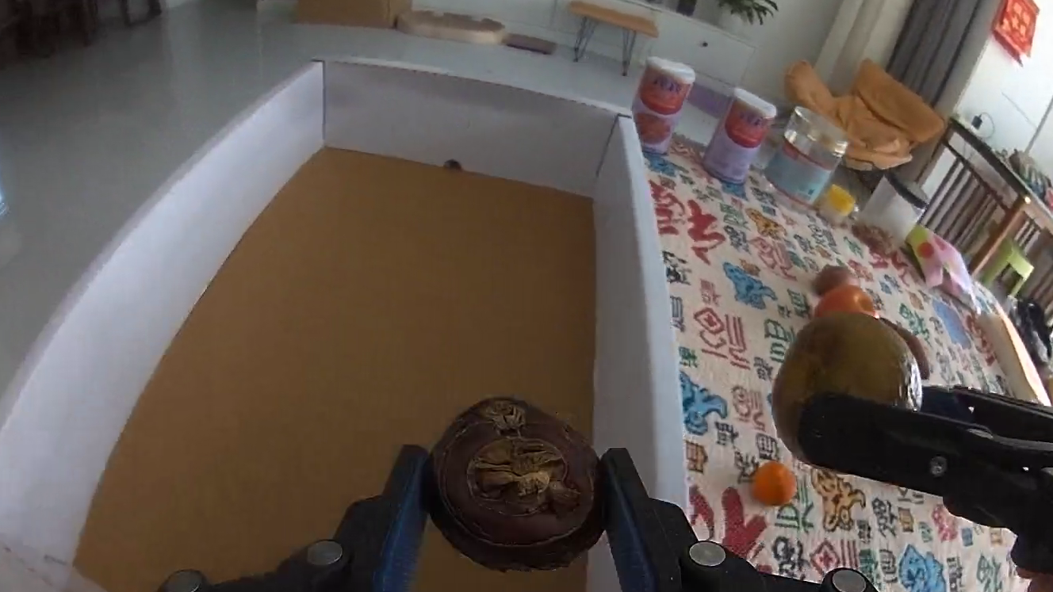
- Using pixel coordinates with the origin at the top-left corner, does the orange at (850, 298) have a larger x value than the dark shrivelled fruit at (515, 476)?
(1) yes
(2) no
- 1
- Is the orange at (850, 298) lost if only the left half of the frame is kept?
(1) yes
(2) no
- 1
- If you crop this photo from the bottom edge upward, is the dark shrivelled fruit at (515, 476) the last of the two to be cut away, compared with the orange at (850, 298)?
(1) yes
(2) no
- 2
